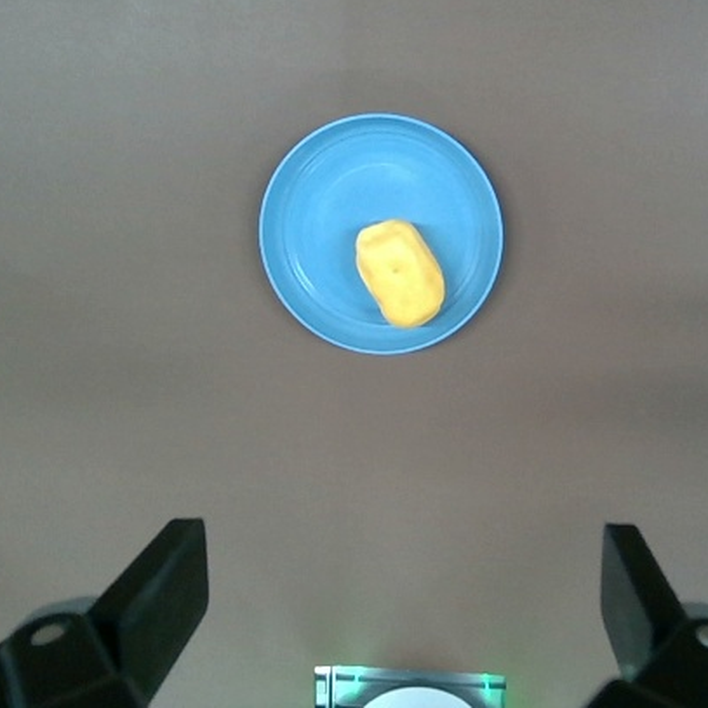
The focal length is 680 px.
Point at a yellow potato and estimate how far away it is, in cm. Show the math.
Pixel: (399, 268)
Endpoints: (372, 225), (429, 319)
Size in pixels = √((429 − 372)² + (319 − 225)²) = 110 px
Actual size ≈ 8.8 cm
Depth = focal length × actual size ÷ size in pixels = 680 × 8.8 ÷ 110 = 54.4 cm
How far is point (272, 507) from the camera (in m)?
0.630
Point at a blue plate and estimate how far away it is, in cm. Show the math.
Pixel: (367, 169)
Endpoints: (260, 233), (501, 233)
Size in pixels = 501 − 260 = 241 px
Actual size ≈ 19.8 cm
Depth = focal length × actual size ÷ size in pixels = 680 × 19.8 ÷ 241 = 55.9 cm
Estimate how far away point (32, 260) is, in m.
0.577
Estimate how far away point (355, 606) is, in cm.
65.3
